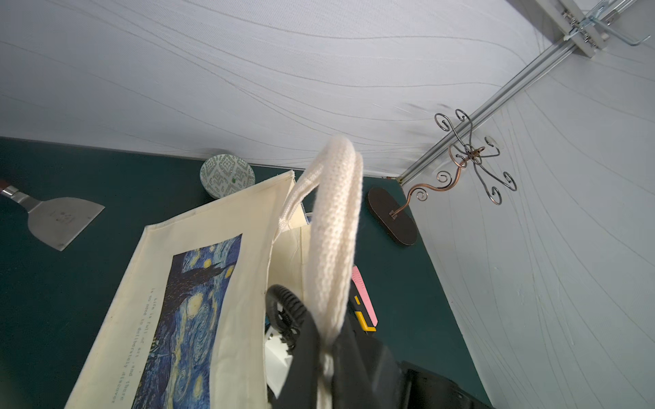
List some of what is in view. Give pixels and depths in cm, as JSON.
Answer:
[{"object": "metal scraper", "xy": [56, 218], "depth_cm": 40.1}, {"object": "patterned round tin", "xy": [227, 175], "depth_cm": 55.5}, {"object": "pink cutter", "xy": [364, 297], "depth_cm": 58.1}]

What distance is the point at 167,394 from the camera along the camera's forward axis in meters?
0.22

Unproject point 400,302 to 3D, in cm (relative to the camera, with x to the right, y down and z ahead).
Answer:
(21.4, 26.6, 64.4)

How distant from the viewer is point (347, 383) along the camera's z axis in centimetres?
6.1

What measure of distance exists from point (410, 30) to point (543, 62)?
0.40m

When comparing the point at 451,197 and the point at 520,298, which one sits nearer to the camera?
the point at 520,298

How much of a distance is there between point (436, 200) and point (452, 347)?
438mm

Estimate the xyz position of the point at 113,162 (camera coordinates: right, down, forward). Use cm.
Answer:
(-44.7, -7.8, 48.5)

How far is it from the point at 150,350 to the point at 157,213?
0.30 metres

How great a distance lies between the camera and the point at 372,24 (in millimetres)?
416

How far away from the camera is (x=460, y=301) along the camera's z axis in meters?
0.75

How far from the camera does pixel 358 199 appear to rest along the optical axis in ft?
0.27

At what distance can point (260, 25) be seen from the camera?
0.38 meters

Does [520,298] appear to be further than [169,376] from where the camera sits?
Yes

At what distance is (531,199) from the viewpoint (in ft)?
1.98

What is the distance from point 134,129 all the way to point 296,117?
344 millimetres

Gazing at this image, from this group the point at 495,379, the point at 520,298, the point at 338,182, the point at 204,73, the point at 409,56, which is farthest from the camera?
the point at 495,379

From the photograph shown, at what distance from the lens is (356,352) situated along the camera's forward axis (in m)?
0.07
